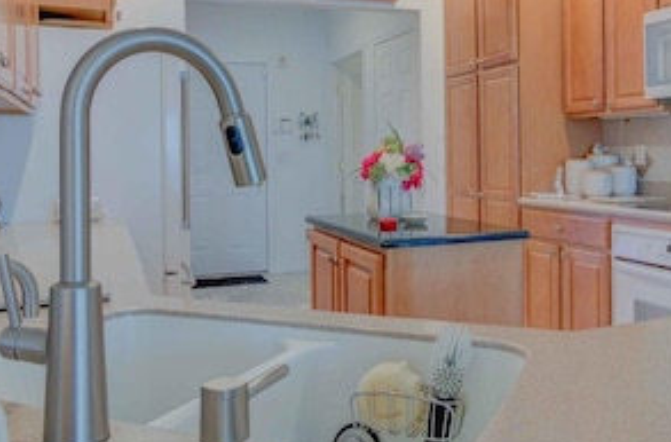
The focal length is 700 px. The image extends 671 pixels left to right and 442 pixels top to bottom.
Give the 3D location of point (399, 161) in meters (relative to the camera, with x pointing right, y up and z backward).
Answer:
(0.29, 0.27, -3.07)

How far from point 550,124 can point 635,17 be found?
834 millimetres

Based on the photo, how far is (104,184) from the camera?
4271 mm

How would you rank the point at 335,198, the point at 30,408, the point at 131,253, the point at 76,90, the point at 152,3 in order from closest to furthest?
the point at 76,90
the point at 30,408
the point at 131,253
the point at 152,3
the point at 335,198

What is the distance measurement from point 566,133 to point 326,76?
3.18m

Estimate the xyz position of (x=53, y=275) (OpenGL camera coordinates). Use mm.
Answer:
(-776, -146, -2031)

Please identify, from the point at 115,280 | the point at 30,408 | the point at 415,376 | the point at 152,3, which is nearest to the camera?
the point at 30,408

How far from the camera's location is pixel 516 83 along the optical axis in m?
4.05

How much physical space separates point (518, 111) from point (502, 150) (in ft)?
0.93

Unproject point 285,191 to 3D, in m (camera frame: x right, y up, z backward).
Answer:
(-0.47, 0.30, -6.75)

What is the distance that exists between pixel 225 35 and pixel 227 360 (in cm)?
559

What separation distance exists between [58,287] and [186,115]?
3.68 meters

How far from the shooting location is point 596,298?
11.1 feet

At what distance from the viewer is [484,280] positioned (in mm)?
2723

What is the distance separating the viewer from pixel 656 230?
2.98 meters

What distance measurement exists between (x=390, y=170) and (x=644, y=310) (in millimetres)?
1310

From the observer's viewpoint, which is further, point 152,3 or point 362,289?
point 152,3

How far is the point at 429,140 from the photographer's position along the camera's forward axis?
511 centimetres

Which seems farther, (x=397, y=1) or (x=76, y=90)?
(x=397, y=1)

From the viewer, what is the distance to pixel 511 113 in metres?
4.11

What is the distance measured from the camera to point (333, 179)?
22.6 ft

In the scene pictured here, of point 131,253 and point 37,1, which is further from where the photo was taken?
point 37,1

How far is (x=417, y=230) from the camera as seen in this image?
9.33 ft
